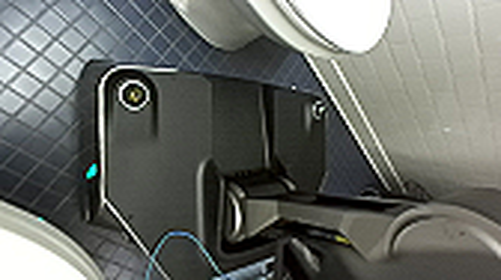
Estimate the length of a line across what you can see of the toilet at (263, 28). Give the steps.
Actual span ~ 53.3 cm
Endpoints: (195, 28), (383, 28)
Span in the image = 383 - 195 = 188 px
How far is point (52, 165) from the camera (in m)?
0.669
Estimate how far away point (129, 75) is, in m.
0.493
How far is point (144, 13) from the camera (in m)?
0.750
